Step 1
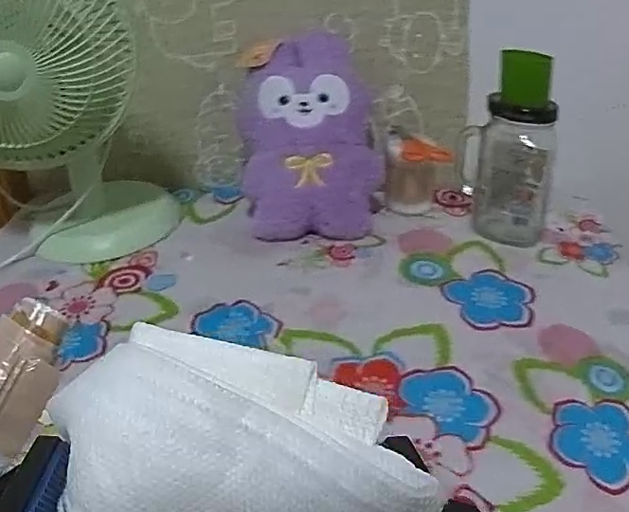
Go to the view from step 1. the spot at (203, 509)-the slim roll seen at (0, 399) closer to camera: the spot at (203, 509)
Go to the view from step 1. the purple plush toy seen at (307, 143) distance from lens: 560 millimetres
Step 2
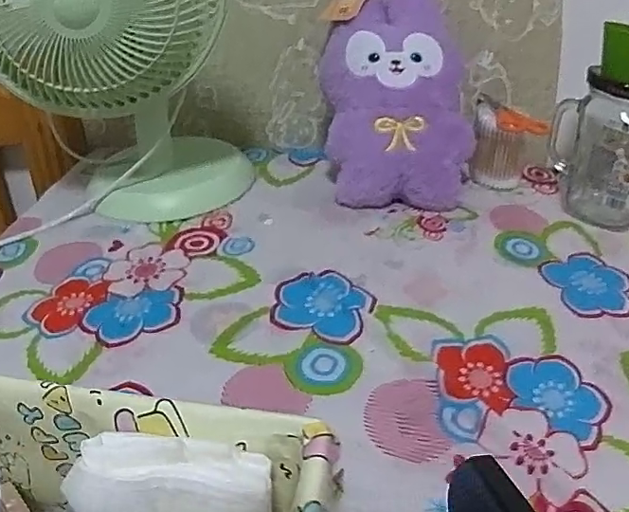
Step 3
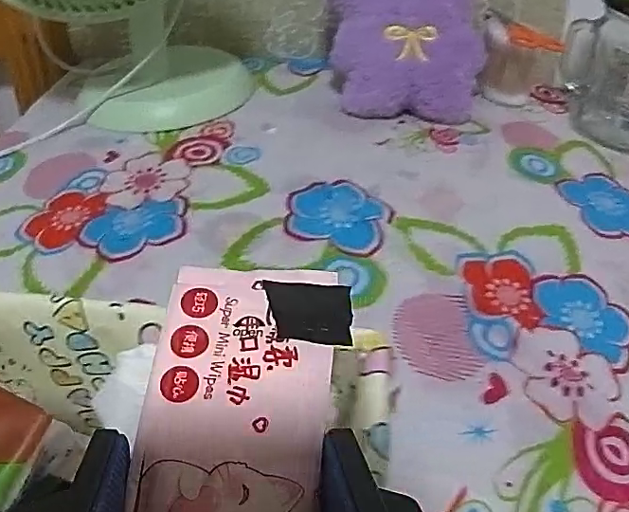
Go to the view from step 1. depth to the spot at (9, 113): 435 millimetres
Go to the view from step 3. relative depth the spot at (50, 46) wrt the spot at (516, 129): 85 millimetres
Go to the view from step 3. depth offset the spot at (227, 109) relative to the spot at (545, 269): 153 millimetres
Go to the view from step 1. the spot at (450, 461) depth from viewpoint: 336 millimetres
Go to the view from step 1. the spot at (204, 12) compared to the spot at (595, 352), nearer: the spot at (595, 352)
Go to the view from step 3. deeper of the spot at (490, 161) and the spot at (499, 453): the spot at (490, 161)
